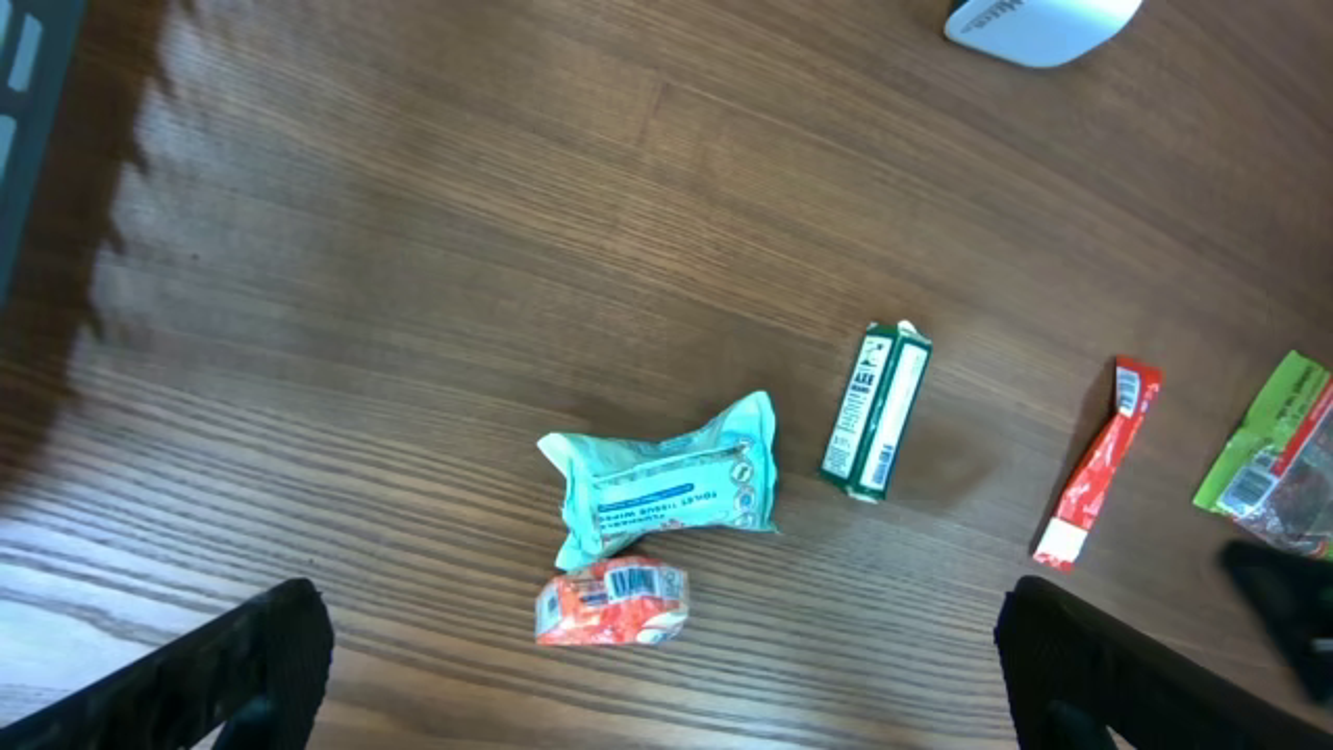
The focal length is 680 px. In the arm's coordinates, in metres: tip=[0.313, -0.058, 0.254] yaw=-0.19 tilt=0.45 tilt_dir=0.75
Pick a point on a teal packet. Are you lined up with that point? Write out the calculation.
Teal packet: pixel (692, 480)
Where the gripper would land: (526, 392)
Offset right in the picture ≈ 0.077 m
Offset up in the picture ≈ -0.040 m
Picture right, in the arm's axes = (cos(yaw), sin(yaw)) = (cos(-0.19), sin(-0.19)) = (0.982, -0.189)
Picture up, in the arm's axes = (-sin(yaw), cos(yaw)) = (0.189, 0.982)
Move = offset right × picture right + offset up × picture up = 0.077 × (0.982, -0.189) + (-0.040) × (0.189, 0.982) = (0.068, -0.054) m
Goal = tip + move = (0.313, -0.058) + (0.068, -0.054) = (0.381, -0.112) m
Distance to move = √(0.068² + (-0.054)²) = 0.087 m
Lined up (within 0.02 m)? 0.087 ≥ 0.02, so no
